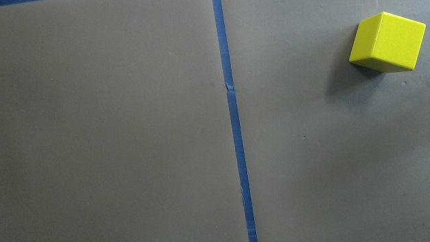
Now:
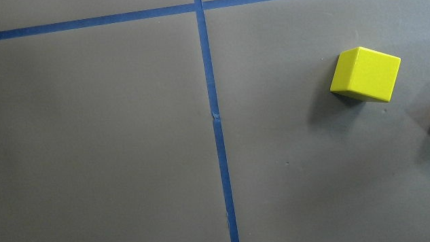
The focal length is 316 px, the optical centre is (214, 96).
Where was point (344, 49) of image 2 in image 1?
[363, 17]
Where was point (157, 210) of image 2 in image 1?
[168, 186]
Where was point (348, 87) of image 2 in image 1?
[371, 54]
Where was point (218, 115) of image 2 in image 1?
[232, 87]
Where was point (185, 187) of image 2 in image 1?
[197, 162]
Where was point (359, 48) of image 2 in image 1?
[383, 13]
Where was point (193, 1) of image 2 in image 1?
out of view
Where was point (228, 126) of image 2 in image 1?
[243, 98]
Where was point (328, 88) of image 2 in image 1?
[347, 59]
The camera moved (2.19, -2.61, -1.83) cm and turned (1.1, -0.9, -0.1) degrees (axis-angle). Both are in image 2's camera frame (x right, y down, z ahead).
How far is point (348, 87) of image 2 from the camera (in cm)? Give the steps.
Match in image 1: (371, 54)
Lens distortion: small
Without the rotation = (371, 54) rotated by (-1.1, 0.9, 0.1) degrees = (377, 60)
Shift in x = 377 - 348 = 29 px
Pixels from centre = 377 - 214 = 163 px
Depth = (focal length * move right - pixels from centre * move ahead) / shift = (316 * 2.19 - 163 * (-1.83)) / 29 = (692.04 - (-298.29)) / 29 = 990.33 / 29 = 34.1 cm
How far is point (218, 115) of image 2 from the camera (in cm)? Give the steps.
Match in image 1: (232, 87)
Lens distortion: small
Without the rotation = (232, 87) rotated by (-1.1, 0.9, 0.1) degrees = (237, 93)
Shift in y = 93 - 115 = -22 px
Pixels from centre = 93 - 96 = -3 px
Depth = (focal length * move down - pixels from centre * move ahead) / shift = (316 * (-2.61) - (-3) * (-1.83)) / (-22) = (-824.76 - 5.49) / (-22) = -830.25 / (-22) = 37.7 cm
